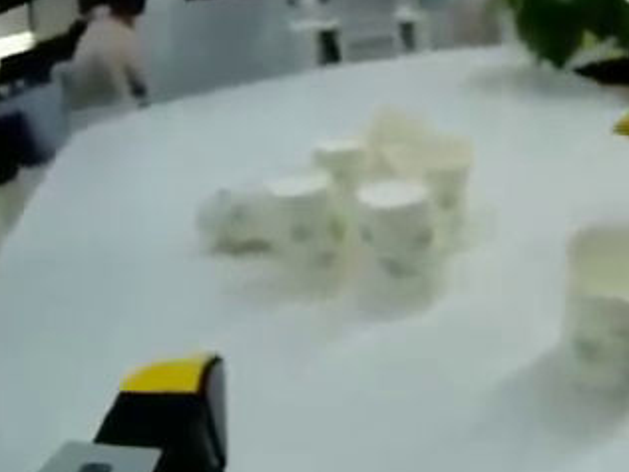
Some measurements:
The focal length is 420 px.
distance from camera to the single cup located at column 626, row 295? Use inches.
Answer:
6.2 inches
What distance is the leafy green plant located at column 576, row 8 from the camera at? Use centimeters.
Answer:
57.2 centimeters
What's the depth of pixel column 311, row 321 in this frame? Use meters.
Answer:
0.305 meters
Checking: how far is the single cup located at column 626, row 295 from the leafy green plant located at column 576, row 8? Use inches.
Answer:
26.8 inches
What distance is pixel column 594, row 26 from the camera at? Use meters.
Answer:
0.592 meters
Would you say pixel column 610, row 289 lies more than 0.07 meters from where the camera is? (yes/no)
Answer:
Yes
